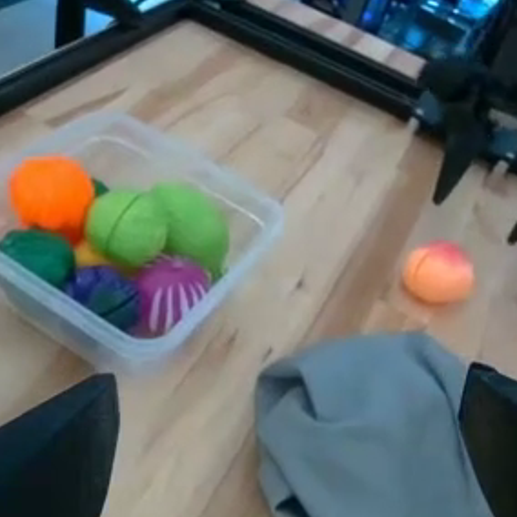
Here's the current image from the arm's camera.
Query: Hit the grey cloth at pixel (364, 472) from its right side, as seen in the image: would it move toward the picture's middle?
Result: yes
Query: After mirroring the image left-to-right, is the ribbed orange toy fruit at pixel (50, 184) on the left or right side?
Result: right
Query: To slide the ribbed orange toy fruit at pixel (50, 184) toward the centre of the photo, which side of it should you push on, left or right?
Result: left
